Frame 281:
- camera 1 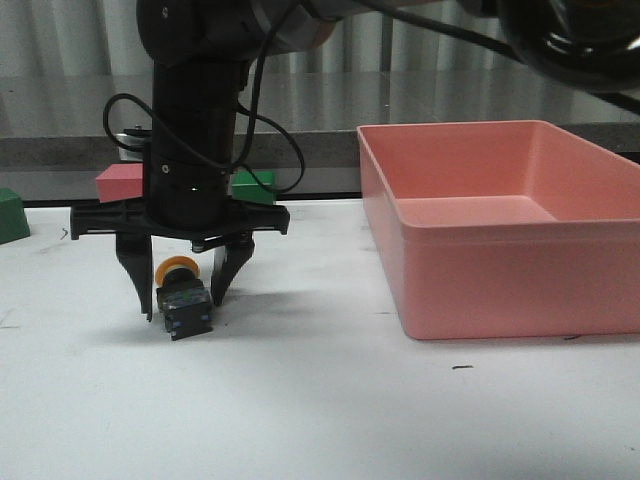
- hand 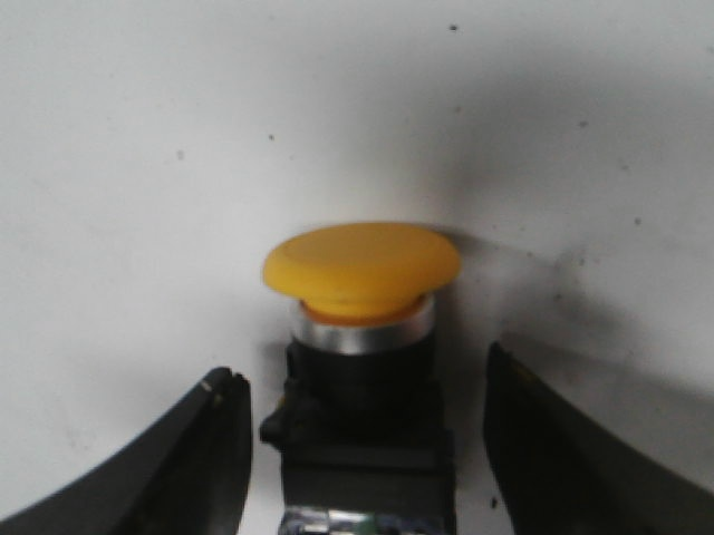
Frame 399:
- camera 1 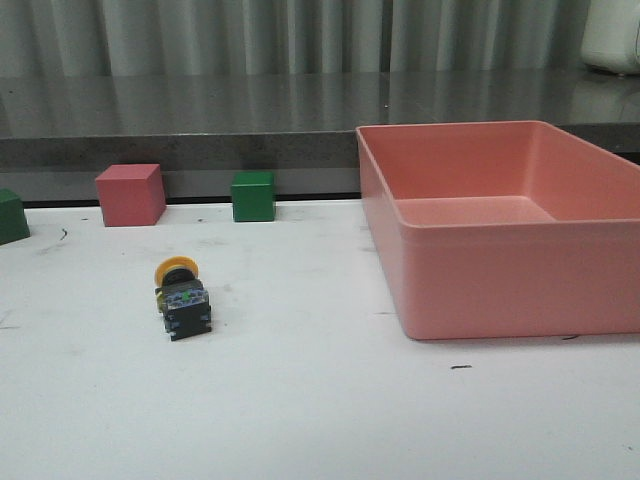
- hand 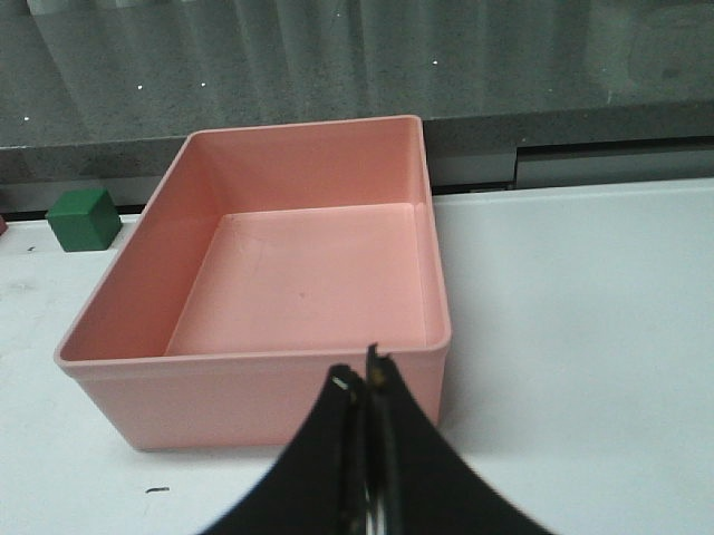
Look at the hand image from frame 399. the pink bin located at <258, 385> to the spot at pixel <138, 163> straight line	37.2 cm
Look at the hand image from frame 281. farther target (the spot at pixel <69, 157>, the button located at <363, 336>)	The spot at pixel <69, 157>
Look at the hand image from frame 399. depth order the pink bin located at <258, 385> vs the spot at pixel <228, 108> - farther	The spot at pixel <228, 108>
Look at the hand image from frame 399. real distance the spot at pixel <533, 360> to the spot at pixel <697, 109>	32.4 cm
